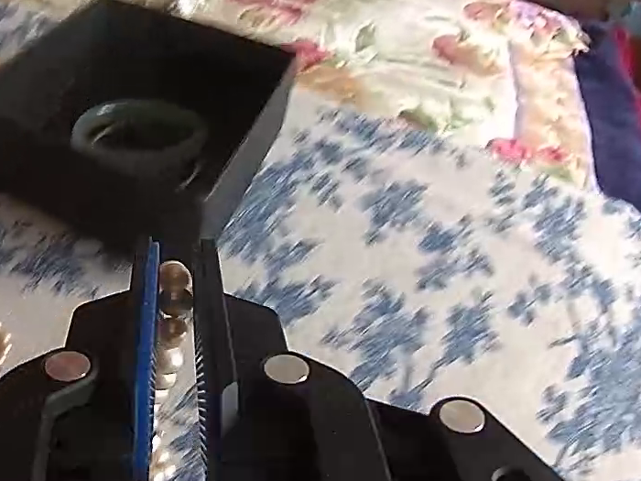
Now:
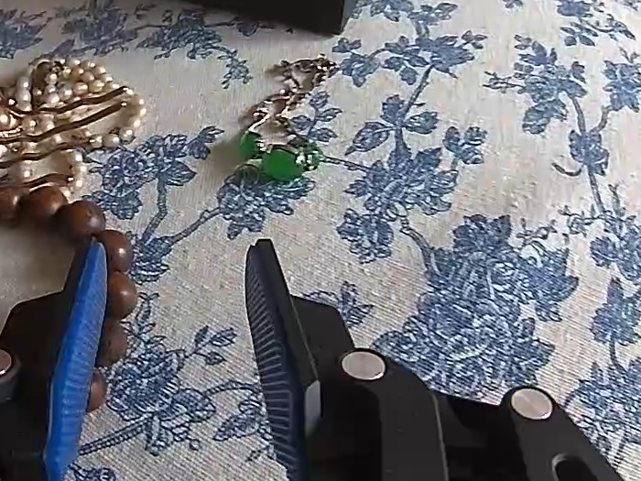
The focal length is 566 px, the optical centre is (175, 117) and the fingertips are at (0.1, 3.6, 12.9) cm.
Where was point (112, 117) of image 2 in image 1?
out of view
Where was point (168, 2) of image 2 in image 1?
[45, 220]
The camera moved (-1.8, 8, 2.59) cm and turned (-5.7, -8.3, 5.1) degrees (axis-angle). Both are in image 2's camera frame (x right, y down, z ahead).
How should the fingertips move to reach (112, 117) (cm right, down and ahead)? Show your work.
Same point in image 1: out of view, so can't triangulate
Depth ≈ 20.3 cm
Right of the camera = (x − centre x) × depth / focal length = (112 − 175) × 20.3 / 566 = -2.3 cm
Down from the camera = (y − centre y) × depth / focal length = (117 − 117) × 20.3 / 566 = 0.0 cm
Offset = (right, down, depth) − fingertips = (-2.3, 0.0, 20.3) − (0.1, 3.6, 12.9) = (-2.4, -3.6, 7.4) cm
Between the fingers? no
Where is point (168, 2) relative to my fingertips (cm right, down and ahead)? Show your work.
Same point in image 1: (45, 220)
Lens distortion: small
With the camera's turn undone = (45, 220) rotated by (5.7, 8.3, -5.1) degrees = (137, 168)
Shift in y = 168 − 2 = 166 px
Pixels from centre = 168 − 117 = 51 px
Depth = (focal length × move down − pixels from centre × move ahead) / shift = (566 × 8 − 51 × 2.59) / 166 = (4528 − 132.09) / 166 = 4395.91 / 166 = 26.5 cm
Right of the camera = (x − centre x) × depth / focal length = (168 − 175) × 26.5 / 566 = -0.3 cm
Down from the camera = (y − centre y) × depth / focal length = (2 − 117) × 26.5 / 566 = -5.4 cm
Offset = (right, down, depth) − fingertips = (-0.3, -5.4, 26.5) − (0.1, 3.6, 12.9) = (-0.4, -9.0, 13.6) cm
Between the fingers? no
